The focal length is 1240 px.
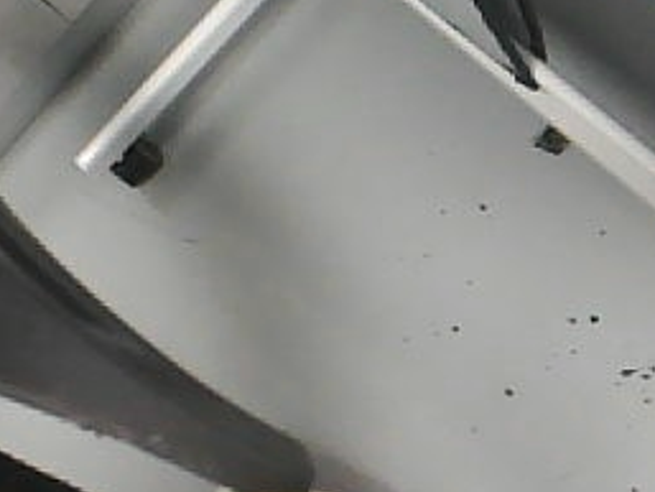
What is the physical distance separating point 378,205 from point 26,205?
15.82 inches

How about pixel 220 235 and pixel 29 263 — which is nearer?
pixel 29 263

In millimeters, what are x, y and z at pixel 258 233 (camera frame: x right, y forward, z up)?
(-69, 1253, 13)

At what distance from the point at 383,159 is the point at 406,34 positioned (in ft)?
0.41

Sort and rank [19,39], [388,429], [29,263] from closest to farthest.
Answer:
[29,263] → [388,429] → [19,39]

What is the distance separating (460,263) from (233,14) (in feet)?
1.11

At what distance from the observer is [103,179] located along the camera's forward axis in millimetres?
1330

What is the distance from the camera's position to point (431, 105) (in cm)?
122.6

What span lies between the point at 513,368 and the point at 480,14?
0.53 m

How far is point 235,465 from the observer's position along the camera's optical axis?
6.44 inches

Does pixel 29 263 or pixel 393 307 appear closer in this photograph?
pixel 29 263

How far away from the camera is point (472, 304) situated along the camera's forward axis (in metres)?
1.16

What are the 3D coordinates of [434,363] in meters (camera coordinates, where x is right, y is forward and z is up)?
(0.098, 1.155, -0.108)

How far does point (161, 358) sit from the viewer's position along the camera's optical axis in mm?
172

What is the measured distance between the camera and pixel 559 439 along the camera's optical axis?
1096 mm

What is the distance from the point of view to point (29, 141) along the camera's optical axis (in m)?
1.37

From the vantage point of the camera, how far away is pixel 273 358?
1.21m

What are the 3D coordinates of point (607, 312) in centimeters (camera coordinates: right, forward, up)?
(24.2, 111.4, -5.9)

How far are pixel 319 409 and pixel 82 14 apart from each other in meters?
0.48

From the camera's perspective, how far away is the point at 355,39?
4.168 feet

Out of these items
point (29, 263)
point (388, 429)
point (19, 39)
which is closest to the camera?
point (29, 263)

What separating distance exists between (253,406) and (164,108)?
34.2 cm
